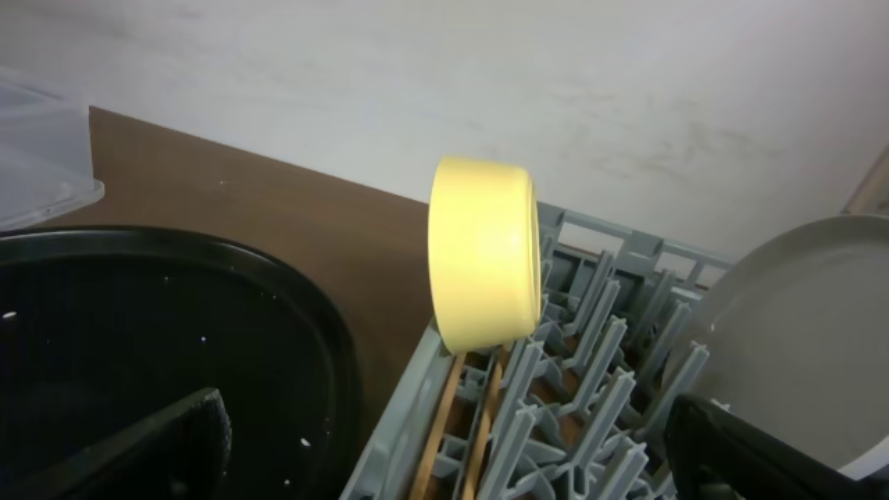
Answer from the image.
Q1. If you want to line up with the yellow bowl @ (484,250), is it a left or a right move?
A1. right

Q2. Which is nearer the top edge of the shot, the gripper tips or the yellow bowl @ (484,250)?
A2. the yellow bowl @ (484,250)

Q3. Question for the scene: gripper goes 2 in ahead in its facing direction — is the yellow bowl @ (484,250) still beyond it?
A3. yes

